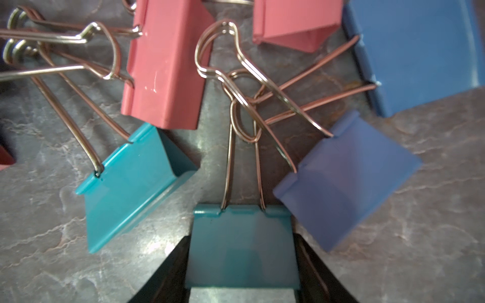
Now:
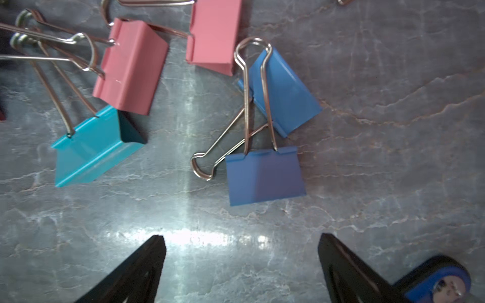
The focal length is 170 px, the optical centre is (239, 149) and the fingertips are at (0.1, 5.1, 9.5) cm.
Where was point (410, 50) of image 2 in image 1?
out of view
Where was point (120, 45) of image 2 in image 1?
[148, 35]
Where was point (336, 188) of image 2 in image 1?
[479, 196]
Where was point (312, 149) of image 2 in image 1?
[439, 143]
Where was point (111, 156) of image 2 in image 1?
[160, 198]
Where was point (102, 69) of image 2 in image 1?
[129, 73]
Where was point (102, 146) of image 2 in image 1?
[146, 184]
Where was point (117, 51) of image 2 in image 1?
[146, 43]
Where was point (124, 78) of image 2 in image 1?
[168, 82]
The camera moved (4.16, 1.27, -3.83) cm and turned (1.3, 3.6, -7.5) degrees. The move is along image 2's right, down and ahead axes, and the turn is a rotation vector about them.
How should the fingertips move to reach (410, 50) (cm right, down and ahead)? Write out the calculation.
Same point in image 1: out of view, so can't triangulate
Depth by eye ≈ 12.7 cm
Right of the camera ≈ 12.8 cm
Down from the camera ≈ -6.9 cm
From the fingertips = (right, down, depth) − fingertips = (12.8, -6.9, 12.7) − (0.1, 5.1, 9.5) = (12.7, -12.0, 3.2) cm
Would the fingertips close on that exact spot? no
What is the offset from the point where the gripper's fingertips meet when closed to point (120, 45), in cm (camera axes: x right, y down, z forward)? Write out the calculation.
Same point in image 1: (148, 35)
Lens distortion: small
With the camera's turn undone = (148, 35) rotated by (-1.3, -3.6, 7.5) degrees = (151, 25)
Disparity in x = 151 − 120 = 31 px
Pixels from centre = 151 − 239 = -88 px
Depth = (focal length × move right − pixels from centre × move ahead) / disparity = (170 × 4.16 − (-88) × (-3.83)) / 31 = (707.2 − 337.04) / 31 = 370.16 / 31 = 11.9 cm
Right of the camera ≈ -8.3 cm
Down from the camera ≈ -6.8 cm
From the fingertips = (right, down, depth) − fingertips = (-8.3, -6.8, 11.9) − (0.1, 5.1, 9.5) = (-8.4, -11.9, 2.4) cm
Would the fingertips close on that exact spot? no
